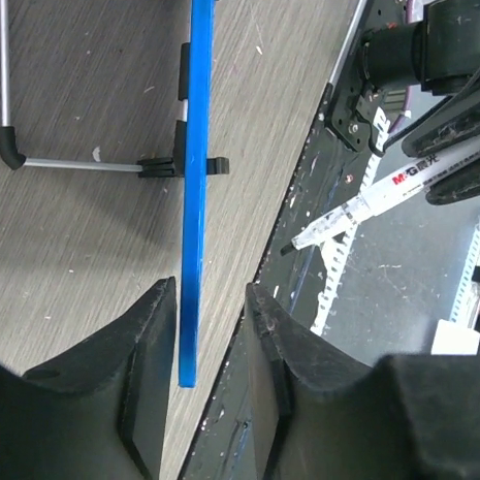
Prompt: Gripper pointing at the white marker with under 40 mm of offset from its axis? (yes/no)
Response: no

Prompt: Does the TCP fall short of the white marker after 50 mm along its heading? (yes/no)
Response: no

